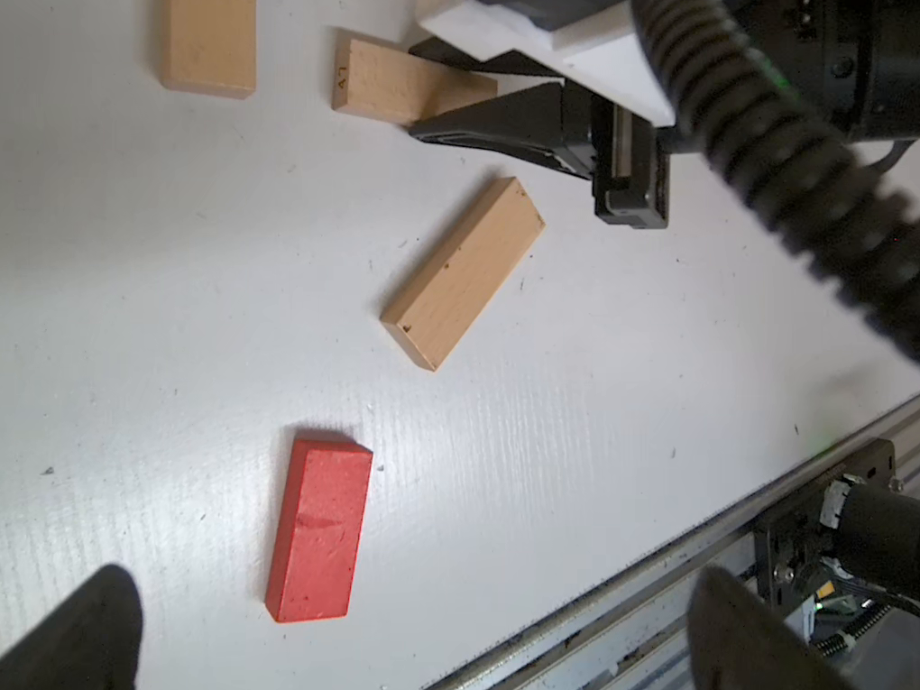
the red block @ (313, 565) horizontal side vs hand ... Left
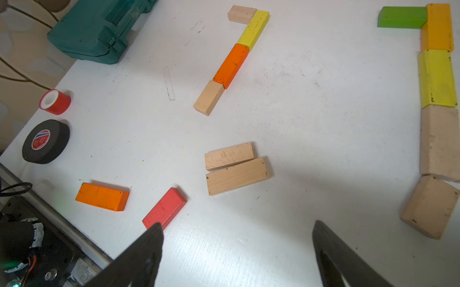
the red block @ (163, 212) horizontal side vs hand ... Left
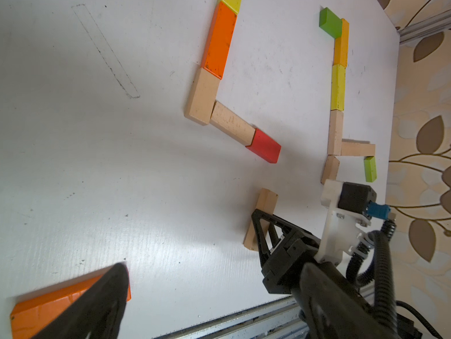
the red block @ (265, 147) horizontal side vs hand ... Right
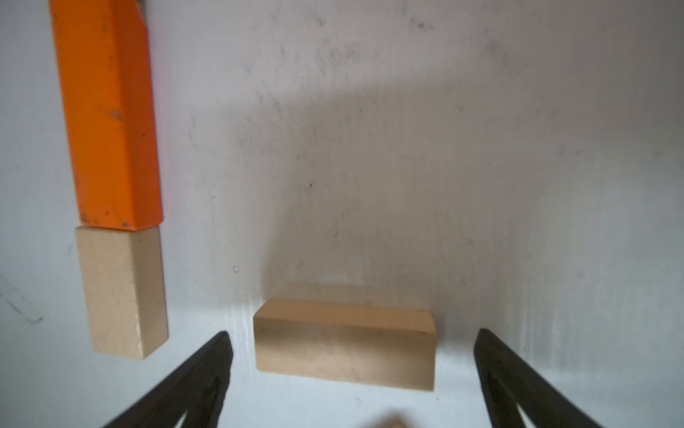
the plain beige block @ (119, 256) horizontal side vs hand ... Left
